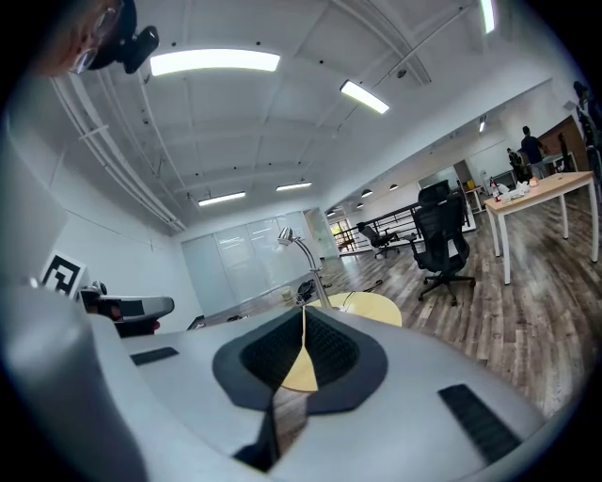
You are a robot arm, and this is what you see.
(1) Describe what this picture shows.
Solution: A tilted fisheye view past a grey and black gripper shows a large white room with a desk lamp, black office chairs, a wooden-topped table with white legs, and a person standing in the background.
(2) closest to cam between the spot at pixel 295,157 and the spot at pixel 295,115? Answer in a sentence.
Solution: Of the spot at pixel 295,157 and the spot at pixel 295,115, the one in front from the camera's view is the spot at pixel 295,115.
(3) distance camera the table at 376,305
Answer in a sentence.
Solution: From where the picture was taken, the table at 376,305 is about 0.53 metres away.
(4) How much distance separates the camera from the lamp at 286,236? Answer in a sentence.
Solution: From where the picture was taken, the lamp at 286,236 is about 0.55 metres away.
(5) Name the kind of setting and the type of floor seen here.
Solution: An open office or workshop with a wood-plank floor
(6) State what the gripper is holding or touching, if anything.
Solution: The gripper doesn't appear to be holding anything.
